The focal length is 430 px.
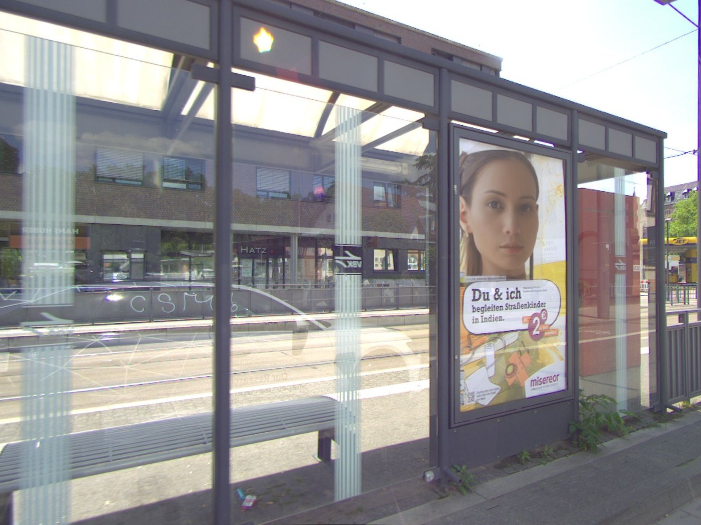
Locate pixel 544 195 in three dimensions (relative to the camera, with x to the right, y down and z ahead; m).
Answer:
(1.47, -0.48, 3.30)

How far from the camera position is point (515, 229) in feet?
10.2

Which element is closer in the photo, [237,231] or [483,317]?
[483,317]

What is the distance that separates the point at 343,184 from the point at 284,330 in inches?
369

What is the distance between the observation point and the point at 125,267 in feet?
67.2

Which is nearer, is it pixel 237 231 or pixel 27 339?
pixel 27 339

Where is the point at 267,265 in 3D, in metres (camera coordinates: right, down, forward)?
(-5.06, 0.17, 26.08)

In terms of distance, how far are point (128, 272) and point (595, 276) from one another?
2119 centimetres

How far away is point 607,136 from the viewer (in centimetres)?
380

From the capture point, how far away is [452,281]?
8.96 ft

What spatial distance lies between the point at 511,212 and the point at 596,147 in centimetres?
115

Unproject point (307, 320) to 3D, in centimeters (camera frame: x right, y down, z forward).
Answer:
(-121, 156, 1193)

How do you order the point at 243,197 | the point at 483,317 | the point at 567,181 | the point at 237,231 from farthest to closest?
1. the point at 237,231
2. the point at 243,197
3. the point at 567,181
4. the point at 483,317

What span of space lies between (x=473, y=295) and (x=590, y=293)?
150 centimetres

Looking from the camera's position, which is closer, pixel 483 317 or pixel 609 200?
pixel 483 317

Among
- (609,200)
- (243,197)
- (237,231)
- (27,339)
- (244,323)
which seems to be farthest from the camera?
(237,231)

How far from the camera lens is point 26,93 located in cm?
166

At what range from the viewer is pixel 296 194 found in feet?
81.2

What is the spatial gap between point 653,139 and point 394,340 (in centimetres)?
679

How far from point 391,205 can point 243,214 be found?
32.1ft

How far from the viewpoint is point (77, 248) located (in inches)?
1284

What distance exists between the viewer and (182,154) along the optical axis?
3613mm

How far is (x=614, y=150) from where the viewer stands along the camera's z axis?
151 inches
